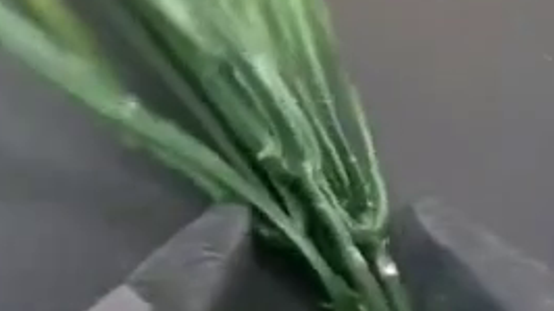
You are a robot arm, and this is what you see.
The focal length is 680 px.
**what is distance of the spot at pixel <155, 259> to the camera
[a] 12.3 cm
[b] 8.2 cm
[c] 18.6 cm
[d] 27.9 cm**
[b] 8.2 cm

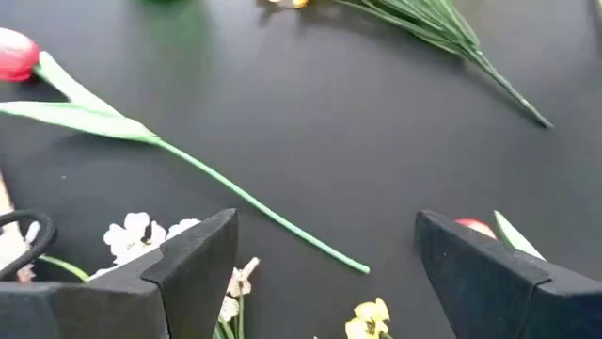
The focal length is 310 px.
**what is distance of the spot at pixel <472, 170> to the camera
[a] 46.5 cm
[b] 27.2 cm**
[b] 27.2 cm

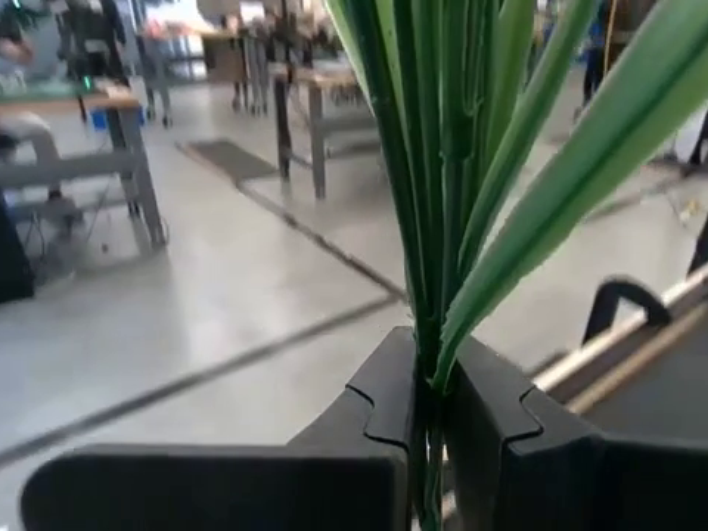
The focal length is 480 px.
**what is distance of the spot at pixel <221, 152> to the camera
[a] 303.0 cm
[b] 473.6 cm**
[b] 473.6 cm

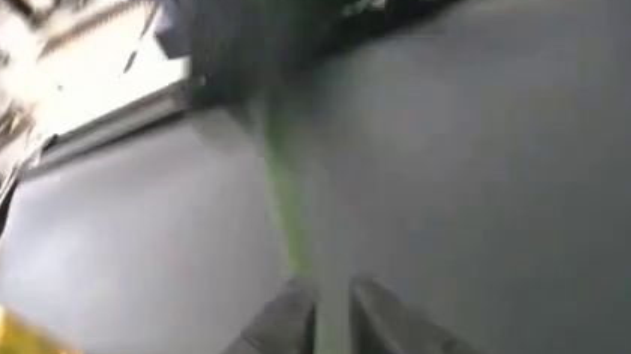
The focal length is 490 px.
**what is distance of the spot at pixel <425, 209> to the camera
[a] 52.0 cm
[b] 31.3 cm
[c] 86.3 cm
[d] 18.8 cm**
[b] 31.3 cm

